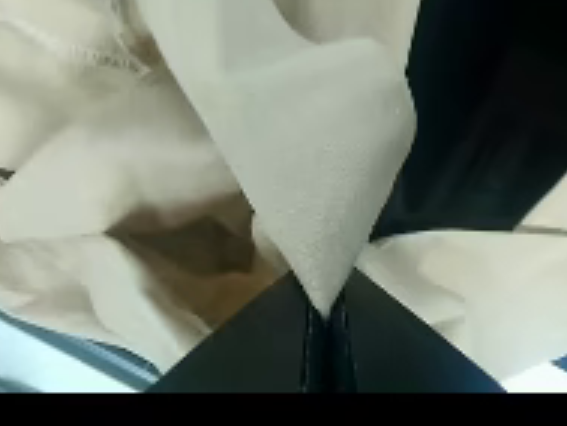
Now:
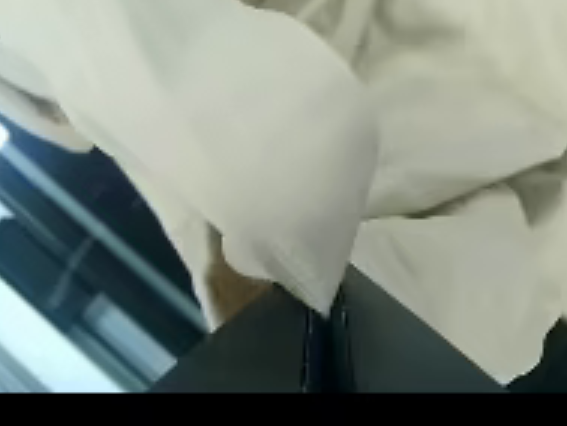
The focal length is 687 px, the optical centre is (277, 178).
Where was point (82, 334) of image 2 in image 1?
out of view
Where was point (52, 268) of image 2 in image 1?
out of view
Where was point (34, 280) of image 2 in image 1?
out of view
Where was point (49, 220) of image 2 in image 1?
out of view
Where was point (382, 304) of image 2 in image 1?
on the gripper
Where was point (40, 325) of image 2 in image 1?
out of view
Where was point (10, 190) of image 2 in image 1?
out of view
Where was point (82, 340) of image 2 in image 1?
out of view
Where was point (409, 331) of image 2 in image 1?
on the gripper
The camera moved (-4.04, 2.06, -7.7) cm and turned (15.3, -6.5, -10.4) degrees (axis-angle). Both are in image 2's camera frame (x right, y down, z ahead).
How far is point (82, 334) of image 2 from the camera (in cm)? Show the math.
Same point in image 1: out of view, so can't triangulate
Depth by eye ≈ 53.7 cm
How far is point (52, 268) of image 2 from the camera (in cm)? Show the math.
Same point in image 1: out of view, so can't triangulate
Depth by eye ≈ 54.2 cm
